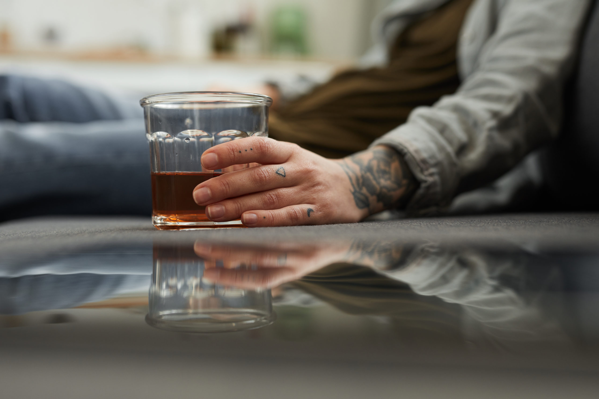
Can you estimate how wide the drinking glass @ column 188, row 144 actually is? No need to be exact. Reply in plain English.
The drinking glass @ column 188, row 144 is approximately 10 cm in width.
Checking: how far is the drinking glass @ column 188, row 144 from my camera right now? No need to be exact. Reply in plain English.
The camera's distance to the drinking glass @ column 188, row 144 comes out to 42 cm.
